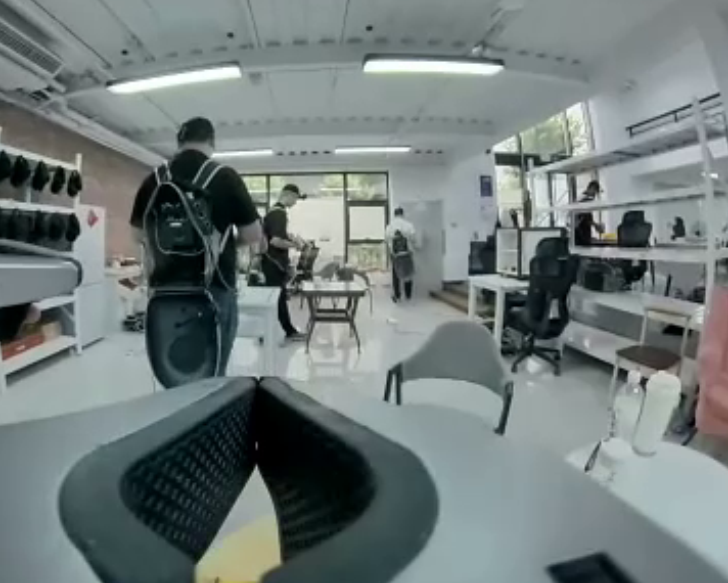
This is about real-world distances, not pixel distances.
From the spot at pixel <428, 199> to the spot at pixel <371, 29> it is 3.58 metres.
The spot at pixel <428, 199> appears at a camera distance of 5.47 metres.
The scene depth at the spot at pixel <371, 29> is 2.06 metres.
The distance between the lens and the spot at pixel <213, 109> is 3.23 metres.
In this image, the depth of the spot at pixel <422, 140> is roughly 4.61 metres.
The scene depth at the spot at pixel <322, 213> is 4.88 metres.
Looking at the spot at pixel <471, 344> and the spot at pixel <452, 148>, what sits nearer the lens is the spot at pixel <471, 344>.
